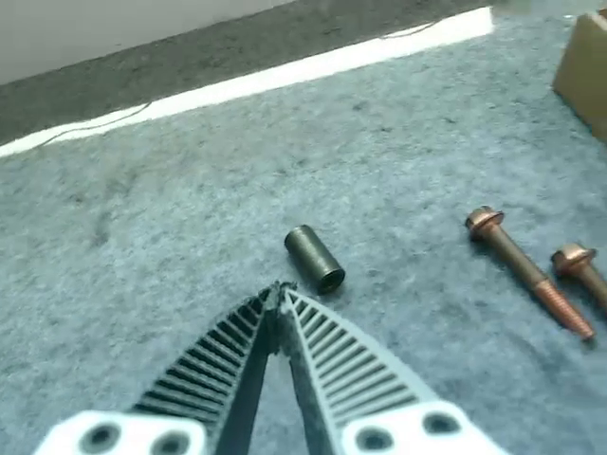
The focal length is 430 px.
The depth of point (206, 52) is 38 centimetres.
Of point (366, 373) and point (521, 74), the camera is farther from point (521, 74).
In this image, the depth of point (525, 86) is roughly 29 centimetres.
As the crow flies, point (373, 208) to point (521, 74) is 15 centimetres.
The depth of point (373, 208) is 25 centimetres.
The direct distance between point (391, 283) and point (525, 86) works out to 18 centimetres.
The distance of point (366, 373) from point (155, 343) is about 16 centimetres.
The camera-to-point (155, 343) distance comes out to 22 centimetres.
